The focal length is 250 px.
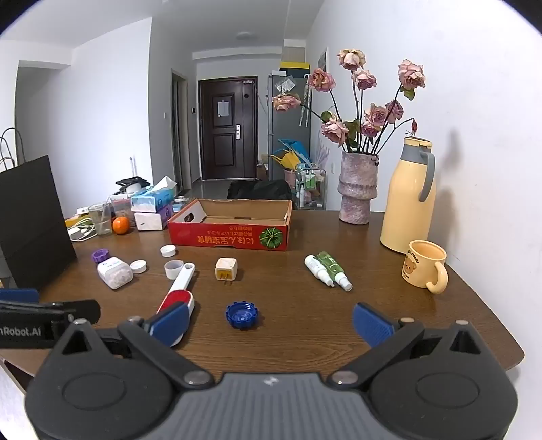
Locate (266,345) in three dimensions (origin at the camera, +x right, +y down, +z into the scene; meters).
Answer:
(-0.009, 0.160, 0.380)

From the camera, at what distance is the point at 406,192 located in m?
0.58

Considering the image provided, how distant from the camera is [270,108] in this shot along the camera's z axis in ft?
9.89

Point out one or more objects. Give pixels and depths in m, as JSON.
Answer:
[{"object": "cream plug adapter", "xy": [226, 268], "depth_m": 0.525}, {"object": "blue ridged cap", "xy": [242, 314], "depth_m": 0.435}]

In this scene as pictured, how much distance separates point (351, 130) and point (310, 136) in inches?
105.41

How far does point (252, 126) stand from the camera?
4.68 m

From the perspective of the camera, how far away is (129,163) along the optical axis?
2.73 metres

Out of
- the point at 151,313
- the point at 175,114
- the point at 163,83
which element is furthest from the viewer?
the point at 175,114

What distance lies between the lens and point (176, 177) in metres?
3.84

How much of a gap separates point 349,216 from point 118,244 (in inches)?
30.52

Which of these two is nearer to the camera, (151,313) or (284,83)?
(151,313)

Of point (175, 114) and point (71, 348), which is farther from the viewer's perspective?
point (175, 114)

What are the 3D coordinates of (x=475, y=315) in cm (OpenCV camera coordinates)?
(43.7, 15.2, 39.5)

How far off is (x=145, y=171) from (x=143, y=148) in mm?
300

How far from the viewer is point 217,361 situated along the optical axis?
34.6cm

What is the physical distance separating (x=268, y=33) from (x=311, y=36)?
1009 mm

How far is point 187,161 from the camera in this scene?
4115 mm

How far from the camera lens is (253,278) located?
0.55 m
